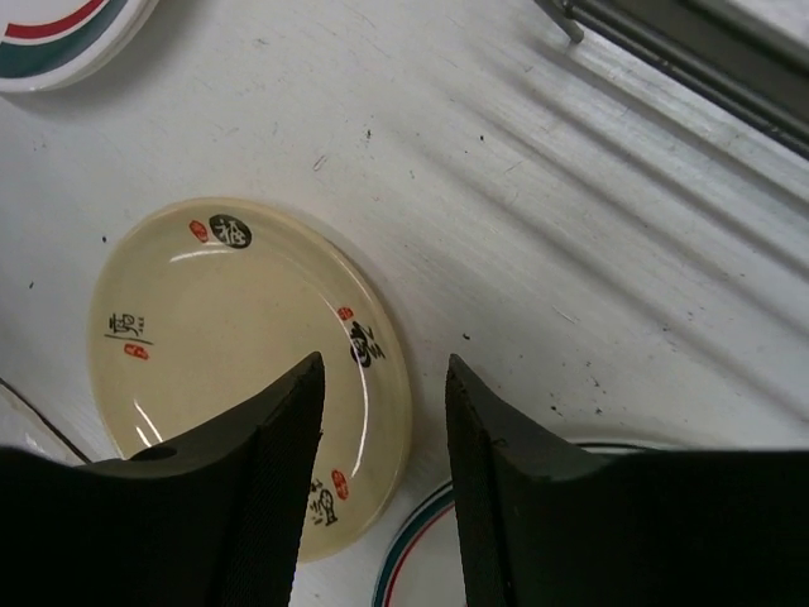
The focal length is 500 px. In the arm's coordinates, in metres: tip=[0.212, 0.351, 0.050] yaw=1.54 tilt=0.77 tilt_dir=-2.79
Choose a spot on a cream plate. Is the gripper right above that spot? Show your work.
Cream plate: pixel (220, 291)
Going straight down, the gripper lands at: (421, 339)
Error right in the image ≈ -0.087 m
Error up in the image ≈ 0.013 m
Image right, in the arm's axes = (cos(yaw), sin(yaw)) = (cos(1.54), sin(1.54)) = (0.031, 1.000)
Image up, in the arm's axes = (-sin(yaw), cos(yaw)) = (-1.000, 0.031)
Move = error right * image right + error up * image up = -0.087 * (0.031, 1.000) + 0.013 * (-1.000, 0.031) = (-0.016, -0.087) m
New position = tip + move = (0.212, 0.351) + (-0.016, -0.087) = (0.196, 0.264) m
Distance to move = sqrt((-0.016)^2 + (-0.087)^2) = 0.088 m
Lined up (within 0.02 m)? 0.088 >= 0.02, so no
